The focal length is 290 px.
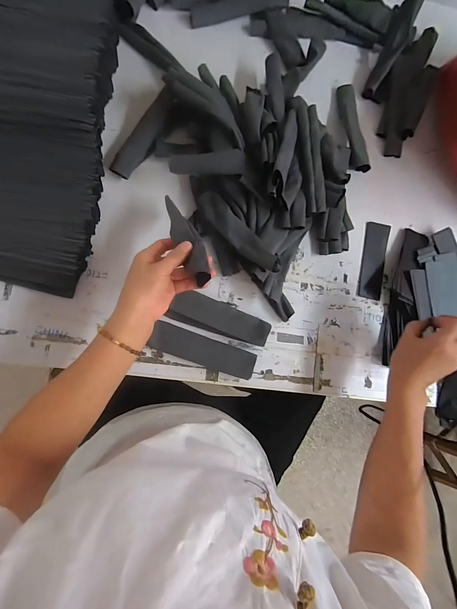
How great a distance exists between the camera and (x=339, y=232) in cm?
50.1

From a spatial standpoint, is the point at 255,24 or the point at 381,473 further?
the point at 255,24

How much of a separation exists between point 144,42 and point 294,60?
0.925 ft

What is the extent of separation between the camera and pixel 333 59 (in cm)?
61.8

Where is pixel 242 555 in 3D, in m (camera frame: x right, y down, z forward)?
(0.011, 0.198, 0.215)

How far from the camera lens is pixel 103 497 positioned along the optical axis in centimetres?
21.8

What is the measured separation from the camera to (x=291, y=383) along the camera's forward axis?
1.677 feet

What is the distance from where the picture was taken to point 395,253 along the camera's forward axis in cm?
56.9

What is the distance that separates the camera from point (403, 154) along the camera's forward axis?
0.59 meters

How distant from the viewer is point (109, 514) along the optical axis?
205 millimetres

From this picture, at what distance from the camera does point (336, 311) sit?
545 millimetres

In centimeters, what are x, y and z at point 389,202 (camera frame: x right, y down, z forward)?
(32.5, -20.5, 59.9)

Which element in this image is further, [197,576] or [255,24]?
[255,24]

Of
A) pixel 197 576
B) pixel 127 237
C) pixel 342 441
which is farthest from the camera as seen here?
pixel 342 441

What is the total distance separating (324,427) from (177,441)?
1.16m

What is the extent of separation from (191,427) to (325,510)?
1.23m

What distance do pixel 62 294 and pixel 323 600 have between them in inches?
18.99

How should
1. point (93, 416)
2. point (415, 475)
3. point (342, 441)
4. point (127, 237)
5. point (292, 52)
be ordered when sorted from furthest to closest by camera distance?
point (342, 441) → point (292, 52) → point (127, 237) → point (415, 475) → point (93, 416)

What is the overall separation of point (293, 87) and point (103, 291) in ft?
1.67

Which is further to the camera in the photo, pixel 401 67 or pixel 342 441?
pixel 342 441

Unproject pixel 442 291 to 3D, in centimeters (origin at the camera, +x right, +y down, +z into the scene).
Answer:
(40.2, -2.3, 55.4)

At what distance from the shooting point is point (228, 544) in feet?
0.71

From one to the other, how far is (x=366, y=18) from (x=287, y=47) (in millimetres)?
167
